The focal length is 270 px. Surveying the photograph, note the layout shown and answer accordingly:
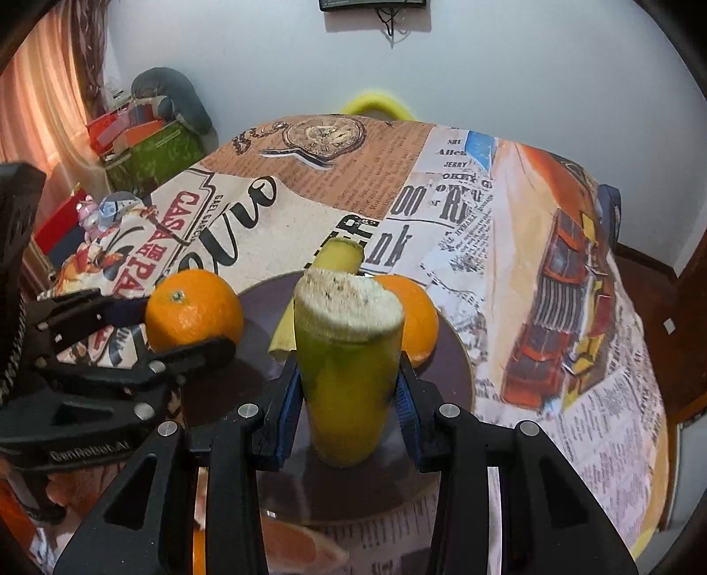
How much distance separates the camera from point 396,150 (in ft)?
1.17

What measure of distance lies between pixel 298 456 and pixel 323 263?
0.441 feet

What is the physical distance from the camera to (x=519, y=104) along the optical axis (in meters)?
0.72

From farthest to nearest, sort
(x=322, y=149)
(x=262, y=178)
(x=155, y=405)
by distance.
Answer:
(x=322, y=149), (x=262, y=178), (x=155, y=405)

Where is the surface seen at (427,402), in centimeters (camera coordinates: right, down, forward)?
(2.7, 3.5, 8.1)

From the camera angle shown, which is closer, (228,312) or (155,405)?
(155,405)

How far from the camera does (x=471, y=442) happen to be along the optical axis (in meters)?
0.06

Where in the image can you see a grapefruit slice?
(300, 549)

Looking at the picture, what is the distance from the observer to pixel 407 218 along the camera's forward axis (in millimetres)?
279

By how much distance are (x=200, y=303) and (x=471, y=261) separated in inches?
8.70

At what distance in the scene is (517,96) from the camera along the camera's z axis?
27.28 inches

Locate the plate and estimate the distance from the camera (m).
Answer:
(455, 354), 0.176 m

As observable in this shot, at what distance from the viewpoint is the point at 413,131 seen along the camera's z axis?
37.8 centimetres

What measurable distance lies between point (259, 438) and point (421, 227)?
248 mm

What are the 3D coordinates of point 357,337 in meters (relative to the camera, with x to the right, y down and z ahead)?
(0.003, 0.013, 0.077)

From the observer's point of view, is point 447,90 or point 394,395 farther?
point 447,90

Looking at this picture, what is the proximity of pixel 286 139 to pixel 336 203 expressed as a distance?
158 mm

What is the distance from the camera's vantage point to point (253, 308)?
0.21 metres

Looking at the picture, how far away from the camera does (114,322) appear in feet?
0.41
